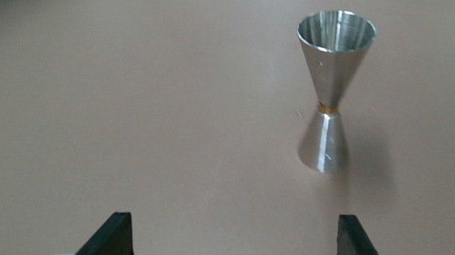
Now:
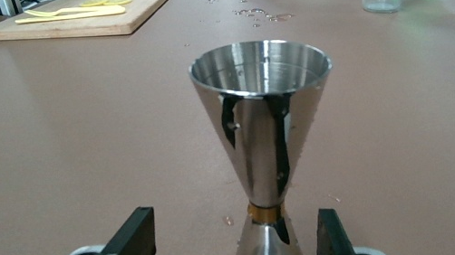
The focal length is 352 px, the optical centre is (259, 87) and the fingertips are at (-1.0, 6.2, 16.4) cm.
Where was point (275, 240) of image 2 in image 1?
[332, 125]
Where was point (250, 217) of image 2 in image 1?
[319, 109]
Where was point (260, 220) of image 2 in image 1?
[324, 112]
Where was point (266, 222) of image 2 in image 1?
[327, 114]
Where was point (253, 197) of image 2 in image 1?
[321, 99]
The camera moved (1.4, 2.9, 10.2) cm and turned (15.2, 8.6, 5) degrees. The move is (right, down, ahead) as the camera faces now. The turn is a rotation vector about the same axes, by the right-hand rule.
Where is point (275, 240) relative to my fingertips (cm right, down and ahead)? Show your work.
In image 1: (332, 125)
Lens distortion: small
With the camera's turn undone = (332, 125) rotated by (-15.2, -8.6, -5) degrees = (288, 218)
Parallax in y = 218 − 240 = -22 px
Pixels from centre = 218 − 87 = 131 px
Depth = (focal length × move down − pixels from centre × move ahead) / parallax = (352 × 2.9 − 131 × 10.2) / (-22) = (1020.8 − 1336.2) / (-22) = -315.4 / (-22) = 14.3 cm
Right of the camera = (x − centre x) × depth / focal length = (275 − 259) × 14.3 / 352 = 0.7 cm
Down from the camera = (y − centre y) × depth / focal length = (240 − 87) × 14.3 / 352 = 6.2 cm
Offset = (right, down, depth) − fingertips = (0.7, 6.2, 14.3) − (-1.0, 6.2, 16.4) = (1.7, 0.0, -2.1) cm
Would closing now pinch that exact spot? yes
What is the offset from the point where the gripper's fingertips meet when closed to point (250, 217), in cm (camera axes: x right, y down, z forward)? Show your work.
In image 1: (319, 109)
Lens distortion: small, but the point shifts too little to triangulate reliably
Depth ≈ 14.9 cm
Right of the camera = (x − centre x) × depth / focal length = (250 − 259) × 14.9 / 352 = -0.4 cm
Down from the camera = (y − centre y) × depth / focal length = (217 − 87) × 14.9 / 352 = 5.5 cm
Offset = (right, down, depth) − fingertips = (-0.4, 5.5, 14.9) − (-1.0, 6.2, 16.4) = (0.6, -0.7, -1.5) cm
Would closing now pinch that exact spot? yes
